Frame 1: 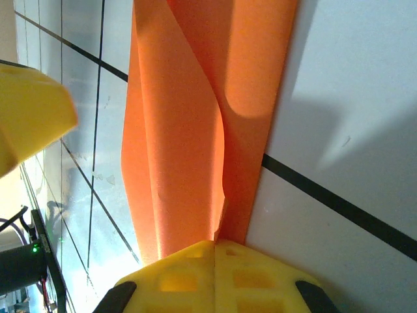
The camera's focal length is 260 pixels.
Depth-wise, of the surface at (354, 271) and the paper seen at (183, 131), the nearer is the surface at (354, 271).
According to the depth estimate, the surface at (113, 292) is 6 centimetres from the camera.
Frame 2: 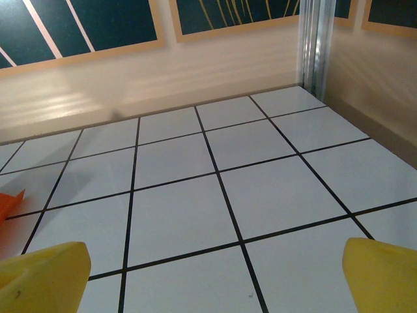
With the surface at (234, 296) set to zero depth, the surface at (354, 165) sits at 10 centimetres.
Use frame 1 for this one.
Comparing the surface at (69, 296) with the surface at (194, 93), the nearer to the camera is the surface at (194, 93).
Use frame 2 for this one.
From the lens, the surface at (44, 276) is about 7 centimetres away.
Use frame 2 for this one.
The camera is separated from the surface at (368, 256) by 8 centimetres.
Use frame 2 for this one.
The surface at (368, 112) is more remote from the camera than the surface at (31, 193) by 6 centimetres.
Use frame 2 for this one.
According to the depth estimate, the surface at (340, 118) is 36 centimetres from the camera.
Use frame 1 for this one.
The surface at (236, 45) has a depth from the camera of 8 centimetres.
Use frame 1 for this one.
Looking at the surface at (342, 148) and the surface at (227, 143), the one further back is the surface at (227, 143).
